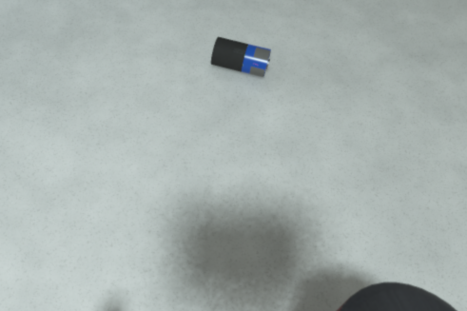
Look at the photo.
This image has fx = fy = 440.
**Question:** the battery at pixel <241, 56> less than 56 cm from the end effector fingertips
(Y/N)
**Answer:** Y

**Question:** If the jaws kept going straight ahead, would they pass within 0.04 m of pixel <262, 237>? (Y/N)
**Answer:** N

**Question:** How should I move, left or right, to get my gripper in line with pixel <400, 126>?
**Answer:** From what I can see, right.

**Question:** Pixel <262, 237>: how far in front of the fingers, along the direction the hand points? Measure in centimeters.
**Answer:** 16.6 cm ahead.

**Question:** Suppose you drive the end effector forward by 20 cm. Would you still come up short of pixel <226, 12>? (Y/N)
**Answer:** Y

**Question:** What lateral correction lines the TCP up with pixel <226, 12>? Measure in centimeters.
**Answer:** Roughly 3.8 cm to the right.

